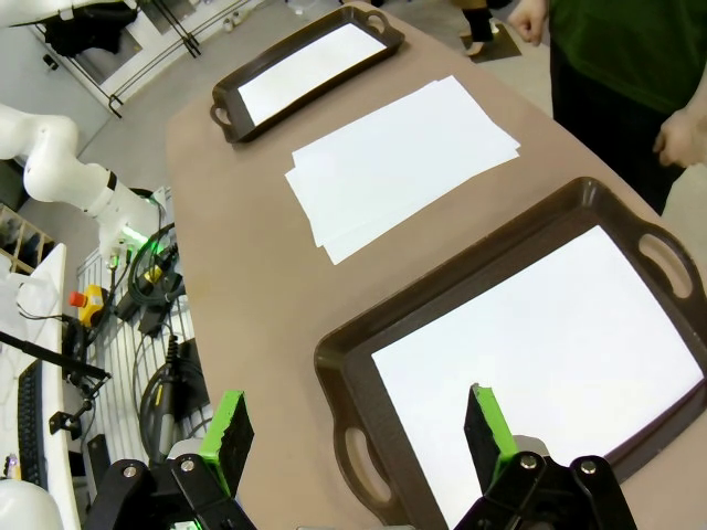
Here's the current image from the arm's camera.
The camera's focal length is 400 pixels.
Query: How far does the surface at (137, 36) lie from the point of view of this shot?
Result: approx. 340.5 centimeters
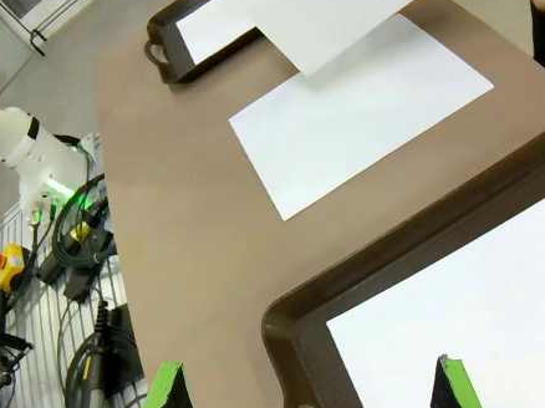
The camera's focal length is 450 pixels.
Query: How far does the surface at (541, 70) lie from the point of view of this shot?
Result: approx. 45.7 centimeters
